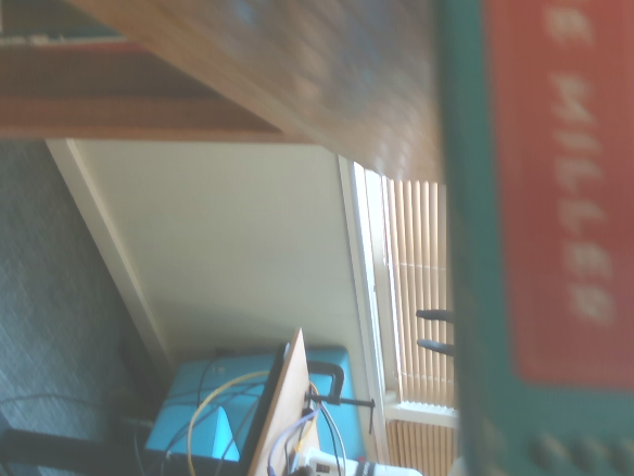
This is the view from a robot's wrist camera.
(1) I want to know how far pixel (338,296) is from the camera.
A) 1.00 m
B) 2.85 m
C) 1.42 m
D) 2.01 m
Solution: D
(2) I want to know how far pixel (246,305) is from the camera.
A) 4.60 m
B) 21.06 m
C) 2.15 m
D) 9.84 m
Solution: C
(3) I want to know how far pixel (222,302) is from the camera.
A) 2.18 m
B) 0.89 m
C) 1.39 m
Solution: A
